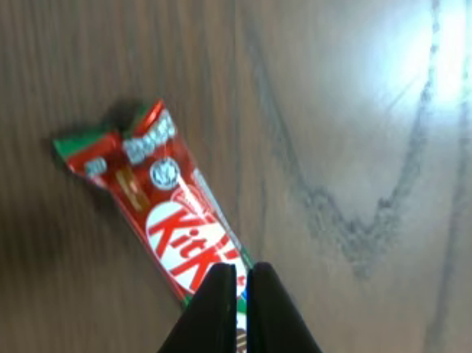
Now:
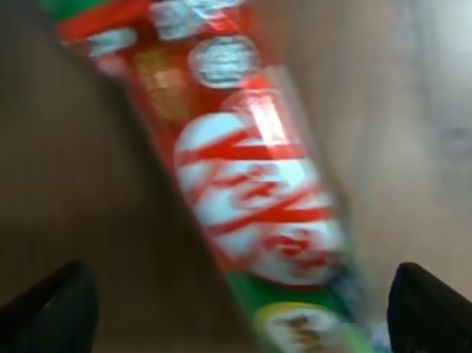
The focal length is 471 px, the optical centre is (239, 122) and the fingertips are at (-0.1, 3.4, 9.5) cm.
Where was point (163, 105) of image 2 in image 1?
[136, 201]
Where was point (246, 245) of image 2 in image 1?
[192, 279]
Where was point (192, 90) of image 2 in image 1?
[151, 190]
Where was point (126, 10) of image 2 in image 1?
[106, 148]
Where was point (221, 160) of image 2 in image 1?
[173, 229]
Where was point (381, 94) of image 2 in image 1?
[267, 175]
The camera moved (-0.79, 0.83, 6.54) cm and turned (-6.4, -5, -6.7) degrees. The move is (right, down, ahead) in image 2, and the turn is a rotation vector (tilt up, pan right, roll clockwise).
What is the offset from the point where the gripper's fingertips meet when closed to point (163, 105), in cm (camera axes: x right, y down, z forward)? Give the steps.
Same point in image 1: (136, 201)
Lens distortion: small
Without the rotation = (136, 201) rotated by (6.4, 5, 6.7) degrees = (174, 137)
Disparity in y = 137 − 105 = 32 px
Pixels from centre = 137 − 122 = 15 px
Depth = (focal length × move down − pixels from centre × move ahead) ÷ disparity = (471 × 0.83 − 15 × 6.54) ÷ 32 = (390.93 − 98.1) ÷ 32 = 292.83 ÷ 32 = 9.2 cm
Right of the camera = (x − centre x) × depth ÷ focal length = (163 − 239) × 9.2 ÷ 471 = -1.5 cm
Down from the camera = (y − centre y) × depth ÷ focal length = (105 − 122) × 9.2 ÷ 471 = -0.3 cm
From the fingertips = (right, down, depth) − fingertips = (-1.5, -0.3, 9.2) − (-0.1, 3.4, 9.5) = (-1.4, -3.7, -0.3) cm
Between the fingers? no
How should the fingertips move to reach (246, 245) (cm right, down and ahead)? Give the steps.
Same point in image 1: (192, 279)
Lens distortion: small
Without the rotation = (192, 279) rotated by (6.4, 5, 6.7) degrees = (220, 218)
Disparity in y = 218 − 245 = -27 px
Pixels from centre = 218 − 122 = 96 px
Depth = (focal length × move down − pixels from centre × move ahead) ÷ disparity = (471 × 0.83 − 96 × 6.54) ÷ (-27) = (390.93 − 627.84) ÷ (-27) = -236.91 ÷ (-27) = 8.8 cm
Right of the camera = (x − centre x) × depth ÷ focal length = (246 − 239) × 8.8 ÷ 471 = 0.1 cm
Down from the camera = (y − centre y) × depth ÷ focal length = (245 − 122) × 8.8 ÷ 471 = 2.3 cm
From the fingertips = (right, down, depth) − fingertips = (0.1, 2.3, 8.8) − (-0.1, 3.4, 9.5) = (0.2, -1.1, -0.7) cm
Between the fingers? maybe
